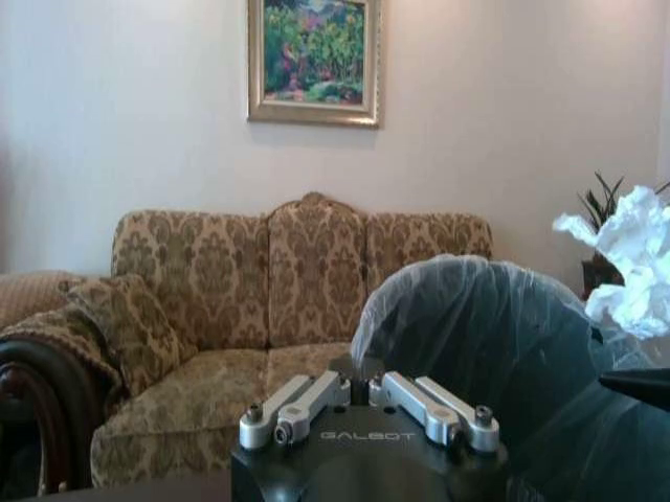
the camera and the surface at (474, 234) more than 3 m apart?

No.

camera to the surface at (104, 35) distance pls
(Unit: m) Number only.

1.87

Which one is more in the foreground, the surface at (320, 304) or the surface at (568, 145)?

surface at (320, 304)

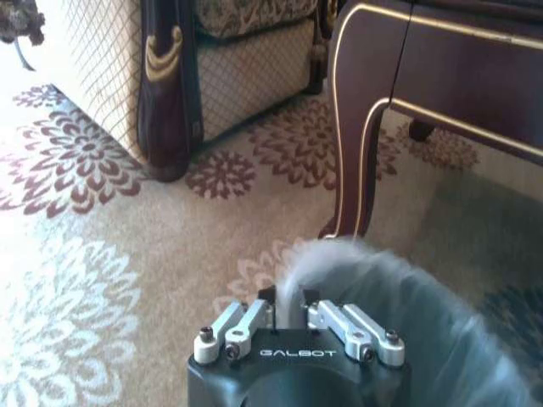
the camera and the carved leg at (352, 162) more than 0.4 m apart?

Yes.

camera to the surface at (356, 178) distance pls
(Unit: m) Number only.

0.56

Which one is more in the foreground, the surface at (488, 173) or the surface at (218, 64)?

surface at (218, 64)

